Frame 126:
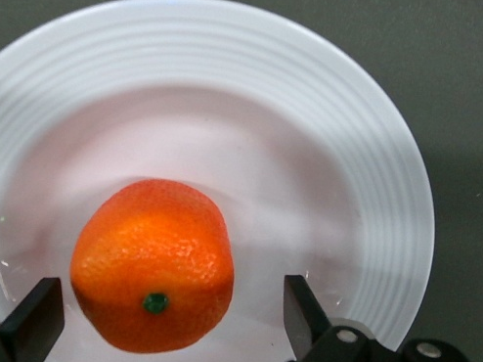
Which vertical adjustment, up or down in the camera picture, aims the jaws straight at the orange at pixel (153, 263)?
Up.
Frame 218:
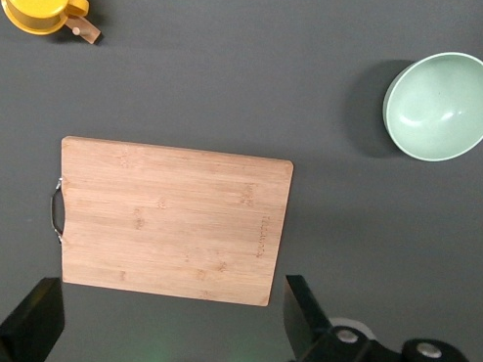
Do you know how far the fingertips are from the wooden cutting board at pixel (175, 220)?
Approx. 15.7 inches.
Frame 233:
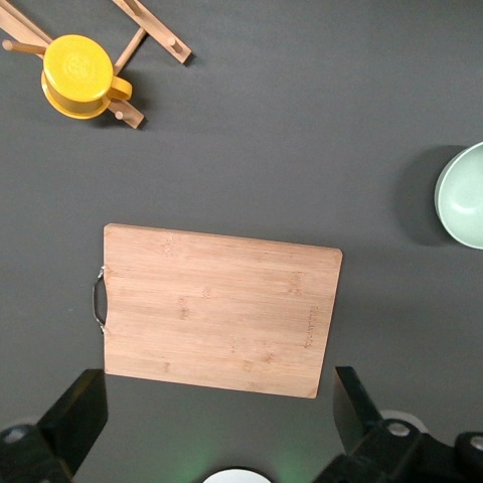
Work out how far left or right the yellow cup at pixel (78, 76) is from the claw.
Left 6.3 inches.
